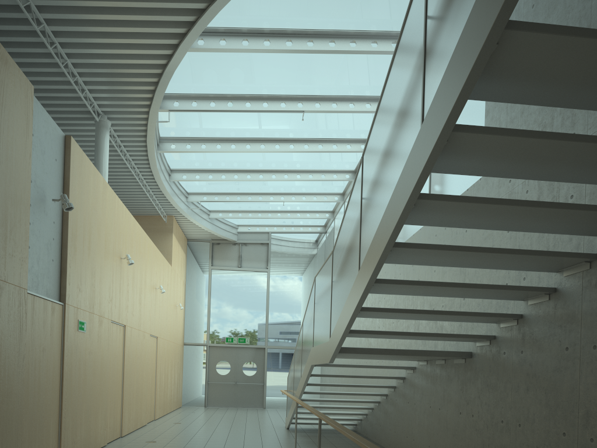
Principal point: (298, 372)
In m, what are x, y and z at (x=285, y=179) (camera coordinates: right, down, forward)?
(-0.30, -4.63, 11.93)

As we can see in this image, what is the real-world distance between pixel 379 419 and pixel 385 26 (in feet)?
20.0

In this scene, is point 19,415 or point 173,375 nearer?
point 19,415

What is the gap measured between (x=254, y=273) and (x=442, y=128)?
15.0 metres

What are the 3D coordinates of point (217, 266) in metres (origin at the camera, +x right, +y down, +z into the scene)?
(-2.78, -3.62, 16.91)

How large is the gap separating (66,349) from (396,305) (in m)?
5.12

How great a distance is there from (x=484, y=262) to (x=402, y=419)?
4.43 m

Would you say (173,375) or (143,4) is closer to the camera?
(143,4)

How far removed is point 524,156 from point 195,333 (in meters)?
14.9

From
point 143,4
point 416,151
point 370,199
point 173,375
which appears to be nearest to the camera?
point 416,151

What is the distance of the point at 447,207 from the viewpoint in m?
2.98

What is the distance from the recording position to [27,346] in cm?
514

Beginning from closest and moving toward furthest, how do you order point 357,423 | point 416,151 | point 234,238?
point 416,151, point 357,423, point 234,238

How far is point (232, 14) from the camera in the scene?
6.38m

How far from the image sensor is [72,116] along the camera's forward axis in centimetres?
790

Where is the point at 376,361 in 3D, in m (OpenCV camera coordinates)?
(1.51, -0.21, 9.60)

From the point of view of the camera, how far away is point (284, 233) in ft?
56.0

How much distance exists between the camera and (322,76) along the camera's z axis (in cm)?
791

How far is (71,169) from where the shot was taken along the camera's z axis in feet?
20.1

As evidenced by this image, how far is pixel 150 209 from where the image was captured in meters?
13.2

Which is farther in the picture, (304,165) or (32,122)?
(304,165)

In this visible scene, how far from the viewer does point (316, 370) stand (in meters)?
17.2

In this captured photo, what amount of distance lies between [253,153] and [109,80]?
434cm
